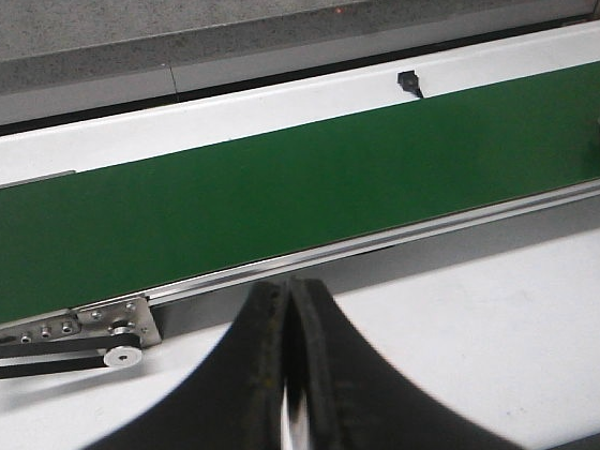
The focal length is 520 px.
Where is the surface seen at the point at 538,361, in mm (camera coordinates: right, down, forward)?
(180, 103, 413)

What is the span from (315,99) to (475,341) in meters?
0.352

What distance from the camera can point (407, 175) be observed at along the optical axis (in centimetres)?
45.3

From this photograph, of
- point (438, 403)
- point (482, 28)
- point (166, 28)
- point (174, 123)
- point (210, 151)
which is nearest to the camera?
point (438, 403)

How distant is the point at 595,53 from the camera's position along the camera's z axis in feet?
2.239

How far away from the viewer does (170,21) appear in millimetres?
598

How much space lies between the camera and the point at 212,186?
457 millimetres

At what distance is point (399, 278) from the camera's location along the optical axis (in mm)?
469

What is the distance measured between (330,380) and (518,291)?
16.41 inches

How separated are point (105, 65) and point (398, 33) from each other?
14.27 inches

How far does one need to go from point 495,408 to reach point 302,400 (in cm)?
34.1

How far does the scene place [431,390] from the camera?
1.323 ft

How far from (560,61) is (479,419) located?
1.617 feet

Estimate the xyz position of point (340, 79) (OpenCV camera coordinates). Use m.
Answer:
(0.052, -0.188, 0.672)

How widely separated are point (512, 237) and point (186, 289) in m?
0.298

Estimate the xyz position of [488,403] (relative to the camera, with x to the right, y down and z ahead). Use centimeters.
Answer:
(13.5, 12.8, 39.4)

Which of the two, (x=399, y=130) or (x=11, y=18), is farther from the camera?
(x=11, y=18)

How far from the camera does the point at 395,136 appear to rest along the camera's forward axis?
486 millimetres

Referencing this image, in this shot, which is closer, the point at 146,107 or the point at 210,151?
the point at 210,151

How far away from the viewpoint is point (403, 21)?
64.9 cm

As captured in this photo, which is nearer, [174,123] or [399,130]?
[399,130]

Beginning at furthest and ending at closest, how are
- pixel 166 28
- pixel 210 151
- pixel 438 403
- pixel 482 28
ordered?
pixel 482 28 > pixel 166 28 > pixel 210 151 > pixel 438 403

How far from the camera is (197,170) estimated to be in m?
0.470
